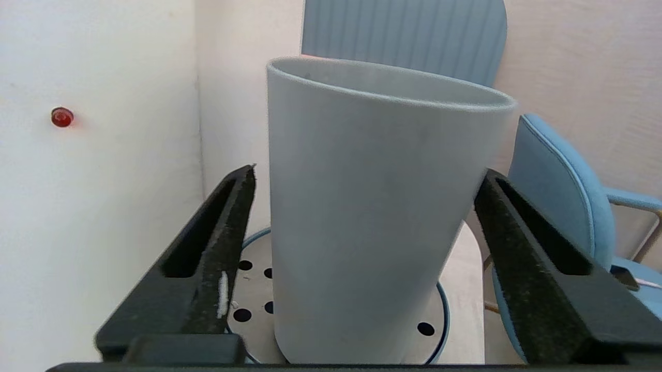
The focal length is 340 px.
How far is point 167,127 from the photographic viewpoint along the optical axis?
0.429 feet

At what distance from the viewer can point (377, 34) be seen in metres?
1.017

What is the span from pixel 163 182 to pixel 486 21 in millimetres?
1021

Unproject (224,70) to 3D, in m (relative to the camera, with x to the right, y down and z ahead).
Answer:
(-0.047, -0.052, 0.144)

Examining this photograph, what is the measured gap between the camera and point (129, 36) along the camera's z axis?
113 mm

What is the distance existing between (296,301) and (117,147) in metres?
0.087

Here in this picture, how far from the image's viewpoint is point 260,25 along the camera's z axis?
16.0 centimetres

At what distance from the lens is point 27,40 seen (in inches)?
3.98

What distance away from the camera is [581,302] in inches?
2.77

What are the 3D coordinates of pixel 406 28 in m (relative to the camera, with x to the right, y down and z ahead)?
(0.213, -0.476, 0.985)

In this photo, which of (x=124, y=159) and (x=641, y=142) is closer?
(x=124, y=159)

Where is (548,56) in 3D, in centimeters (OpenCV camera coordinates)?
(58.0, -36.1, 90.4)

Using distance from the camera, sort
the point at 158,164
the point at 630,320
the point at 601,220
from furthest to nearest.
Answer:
the point at 601,220, the point at 158,164, the point at 630,320

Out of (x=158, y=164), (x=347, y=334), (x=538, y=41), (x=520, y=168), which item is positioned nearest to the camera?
(x=347, y=334)

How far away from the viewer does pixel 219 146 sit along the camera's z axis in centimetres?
15.3

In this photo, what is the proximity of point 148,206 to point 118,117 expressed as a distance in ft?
0.125

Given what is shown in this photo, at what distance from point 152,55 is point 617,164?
1208 mm

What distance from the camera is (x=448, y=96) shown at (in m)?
0.120

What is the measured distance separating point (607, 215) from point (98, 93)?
0.623 m

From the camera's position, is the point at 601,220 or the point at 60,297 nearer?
the point at 60,297

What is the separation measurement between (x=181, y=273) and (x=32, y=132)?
7.8 cm

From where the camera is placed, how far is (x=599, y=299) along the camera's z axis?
7.1 cm

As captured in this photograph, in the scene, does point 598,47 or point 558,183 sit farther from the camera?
point 598,47
